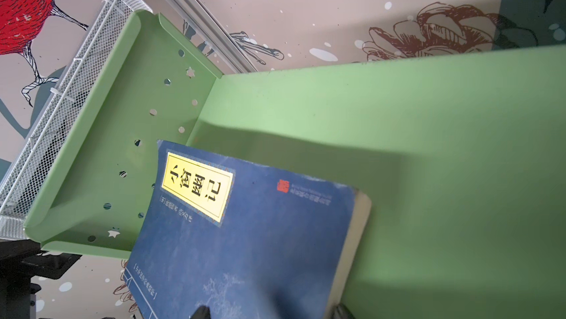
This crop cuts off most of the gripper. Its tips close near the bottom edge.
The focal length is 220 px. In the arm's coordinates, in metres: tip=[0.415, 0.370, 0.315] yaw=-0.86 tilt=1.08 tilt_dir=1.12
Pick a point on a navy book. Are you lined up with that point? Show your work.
Navy book: pixel (247, 242)
Where the gripper would land if lowered vertically: (279, 315)
Error right in the image: about -0.017 m
Error up in the image: about 0.033 m
Image right, in the arm's axes = (cos(yaw), sin(yaw)) = (cos(-0.86), sin(-0.86)) = (0.652, -0.758)
Image up, in the arm's axes = (-sin(yaw), cos(yaw)) = (0.758, 0.652)
Move = error right * image right + error up * image up = -0.017 * (0.652, -0.758) + 0.033 * (0.758, 0.652) = (0.014, 0.034) m
Target = tip + move = (0.415, 0.370) + (0.014, 0.034) = (0.429, 0.404) m
Distance to move = sqrt(0.014^2 + 0.034^2) = 0.037 m
Lined up (within 0.02 m)? 0.037 >= 0.02, so no
